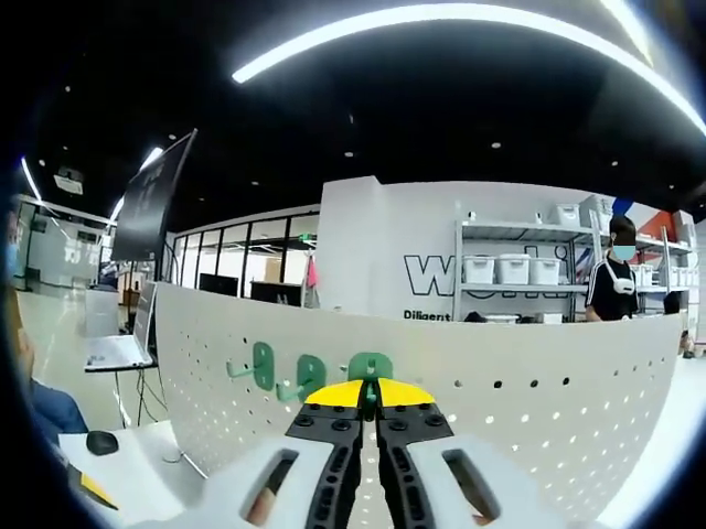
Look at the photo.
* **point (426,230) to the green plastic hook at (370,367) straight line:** 2.63 m
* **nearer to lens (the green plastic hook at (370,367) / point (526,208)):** the green plastic hook at (370,367)
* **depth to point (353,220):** 2.77 m
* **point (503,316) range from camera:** 1.87 m
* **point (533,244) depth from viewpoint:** 2.15 m
